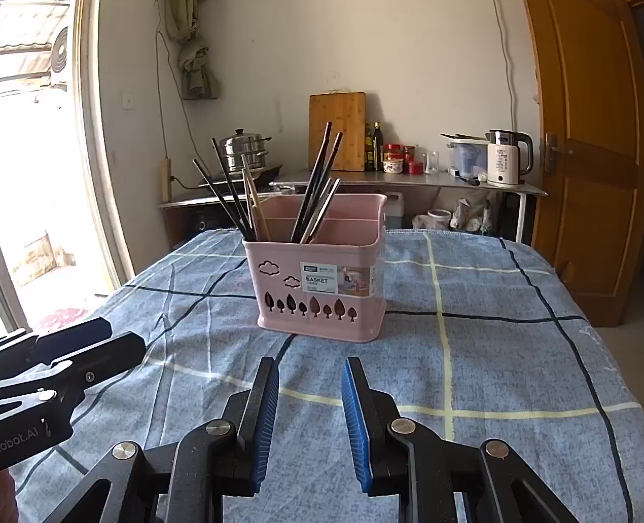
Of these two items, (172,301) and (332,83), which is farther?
(332,83)

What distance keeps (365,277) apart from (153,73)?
1.70 m

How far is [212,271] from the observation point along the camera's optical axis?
53.0cm

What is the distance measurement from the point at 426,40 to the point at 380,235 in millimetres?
1616

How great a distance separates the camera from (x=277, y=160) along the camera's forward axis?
1.76m

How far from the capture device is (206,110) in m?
1.71

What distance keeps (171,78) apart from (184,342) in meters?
1.71

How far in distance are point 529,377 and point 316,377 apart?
0.692ft

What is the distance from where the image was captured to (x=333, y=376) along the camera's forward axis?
0.28 meters

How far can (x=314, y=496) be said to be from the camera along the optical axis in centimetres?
16.7

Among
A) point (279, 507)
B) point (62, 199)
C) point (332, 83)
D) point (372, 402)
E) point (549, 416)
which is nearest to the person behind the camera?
point (372, 402)

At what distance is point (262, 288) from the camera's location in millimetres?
350

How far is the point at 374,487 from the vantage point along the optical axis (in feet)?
0.20

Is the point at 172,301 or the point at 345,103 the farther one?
the point at 345,103

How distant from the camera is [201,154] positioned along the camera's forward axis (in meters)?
1.75

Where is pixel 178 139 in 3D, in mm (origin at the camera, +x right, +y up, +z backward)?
(-799, 709, -1541)

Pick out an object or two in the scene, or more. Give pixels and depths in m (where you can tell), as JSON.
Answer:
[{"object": "pink utensil basket", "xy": [320, 284], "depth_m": 0.321}, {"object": "kettle", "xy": [507, 157], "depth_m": 1.049}, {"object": "glass door", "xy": [20, 152]}]

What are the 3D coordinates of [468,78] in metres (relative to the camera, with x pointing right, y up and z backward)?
(0.779, 0.988, -1.319)
